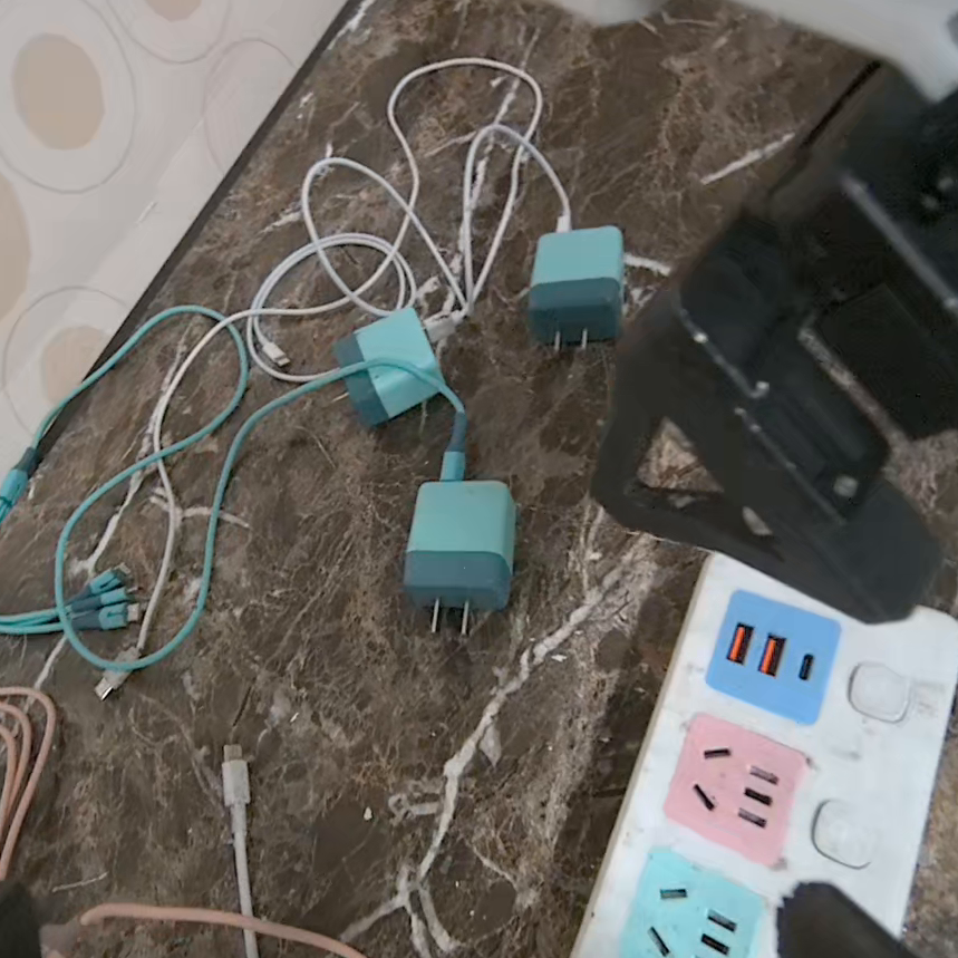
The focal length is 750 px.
Sliding the teal socket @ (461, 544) away from the white power strip? Push it left or right, as the camera sees it? left
From the viewpoint of someone looking back toward the camera, is the teal socket right of the white power strip? yes
